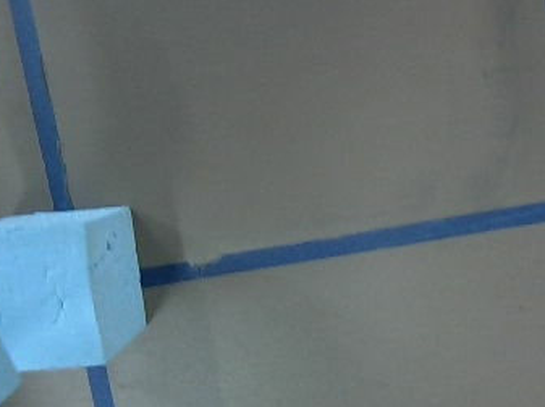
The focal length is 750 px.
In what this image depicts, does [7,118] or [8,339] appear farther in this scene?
[7,118]

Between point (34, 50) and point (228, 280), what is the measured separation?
14.0 cm

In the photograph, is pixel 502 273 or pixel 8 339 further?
pixel 502 273

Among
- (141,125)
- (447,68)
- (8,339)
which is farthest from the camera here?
(141,125)

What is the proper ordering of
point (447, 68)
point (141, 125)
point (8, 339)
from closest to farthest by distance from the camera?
point (8, 339)
point (447, 68)
point (141, 125)

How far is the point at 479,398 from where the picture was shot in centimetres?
35.6

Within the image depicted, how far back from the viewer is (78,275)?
31.2 cm

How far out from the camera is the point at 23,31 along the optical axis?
14.28 inches

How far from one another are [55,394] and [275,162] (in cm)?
16.1

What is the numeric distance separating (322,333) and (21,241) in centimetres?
14.2

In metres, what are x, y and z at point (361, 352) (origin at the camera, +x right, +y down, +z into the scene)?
(0.043, 0.073, 0.361)

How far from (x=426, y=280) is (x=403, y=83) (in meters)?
0.093

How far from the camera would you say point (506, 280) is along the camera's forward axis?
347 mm

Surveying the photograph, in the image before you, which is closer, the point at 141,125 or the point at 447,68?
the point at 447,68

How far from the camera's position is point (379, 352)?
0.360 meters

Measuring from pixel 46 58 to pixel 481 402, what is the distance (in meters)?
0.264

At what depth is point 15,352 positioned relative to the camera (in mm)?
318

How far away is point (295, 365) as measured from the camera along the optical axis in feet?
1.201

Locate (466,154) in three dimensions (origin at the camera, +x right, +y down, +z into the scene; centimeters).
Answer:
(9.0, -2.3, 34.3)

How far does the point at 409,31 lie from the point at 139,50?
4.91 inches

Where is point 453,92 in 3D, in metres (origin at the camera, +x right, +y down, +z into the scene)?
(0.083, -0.051, 0.340)

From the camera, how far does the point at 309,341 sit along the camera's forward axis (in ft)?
1.193

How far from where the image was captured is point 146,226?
14.46 inches
